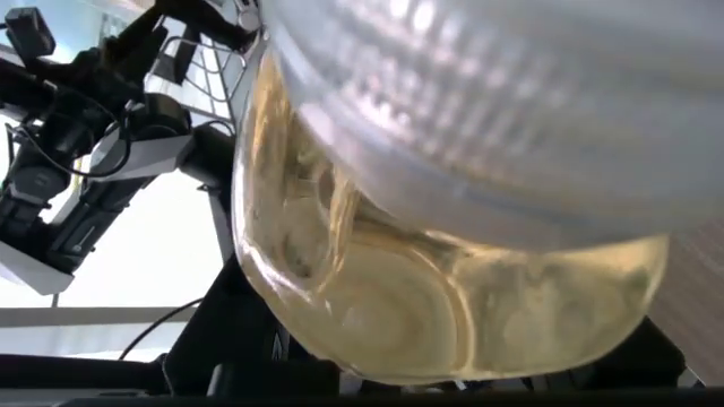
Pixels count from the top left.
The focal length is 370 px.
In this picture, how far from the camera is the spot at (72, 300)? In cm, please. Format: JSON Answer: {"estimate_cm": 142.8}
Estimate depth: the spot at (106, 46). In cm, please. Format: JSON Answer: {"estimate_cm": 45.0}
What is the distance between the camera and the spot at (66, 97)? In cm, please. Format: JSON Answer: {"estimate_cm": 43.6}
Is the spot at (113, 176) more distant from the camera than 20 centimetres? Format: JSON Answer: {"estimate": true}
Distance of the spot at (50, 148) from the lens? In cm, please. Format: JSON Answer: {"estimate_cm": 45.3}
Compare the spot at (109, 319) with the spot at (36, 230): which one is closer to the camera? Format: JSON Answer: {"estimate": "spot at (36, 230)"}
